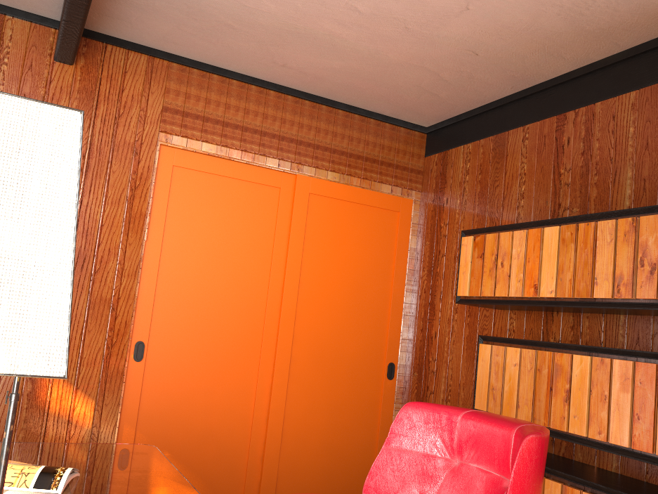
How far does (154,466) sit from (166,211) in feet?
5.62

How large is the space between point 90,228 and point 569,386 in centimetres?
243

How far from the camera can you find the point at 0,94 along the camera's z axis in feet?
2.02

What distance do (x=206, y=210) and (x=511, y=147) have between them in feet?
5.81

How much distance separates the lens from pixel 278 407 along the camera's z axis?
3680 millimetres

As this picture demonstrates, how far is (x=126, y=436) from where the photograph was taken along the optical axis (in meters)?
3.31

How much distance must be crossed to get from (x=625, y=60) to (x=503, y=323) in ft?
4.68

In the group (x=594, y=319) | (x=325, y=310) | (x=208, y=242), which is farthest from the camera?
(x=325, y=310)

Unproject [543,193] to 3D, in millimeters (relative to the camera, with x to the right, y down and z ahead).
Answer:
(1113, -277, 3251)

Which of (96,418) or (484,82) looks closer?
(96,418)

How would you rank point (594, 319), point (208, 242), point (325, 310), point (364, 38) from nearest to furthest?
point (594, 319)
point (364, 38)
point (208, 242)
point (325, 310)

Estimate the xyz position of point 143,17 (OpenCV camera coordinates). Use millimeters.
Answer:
(-919, -1138, 3078)

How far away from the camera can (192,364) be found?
3.50 metres

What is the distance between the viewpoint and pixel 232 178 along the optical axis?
3678 millimetres

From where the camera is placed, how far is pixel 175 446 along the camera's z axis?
3432 millimetres

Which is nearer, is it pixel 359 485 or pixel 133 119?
pixel 133 119

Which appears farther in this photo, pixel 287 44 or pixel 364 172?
pixel 364 172

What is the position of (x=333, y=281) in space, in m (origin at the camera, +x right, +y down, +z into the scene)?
(0.03, 0.22, 3.91)

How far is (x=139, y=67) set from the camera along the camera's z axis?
3.41 meters

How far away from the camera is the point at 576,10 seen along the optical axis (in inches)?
103

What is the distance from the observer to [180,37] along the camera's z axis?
3264 mm

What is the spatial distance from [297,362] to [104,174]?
5.08 ft

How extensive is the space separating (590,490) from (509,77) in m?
2.06
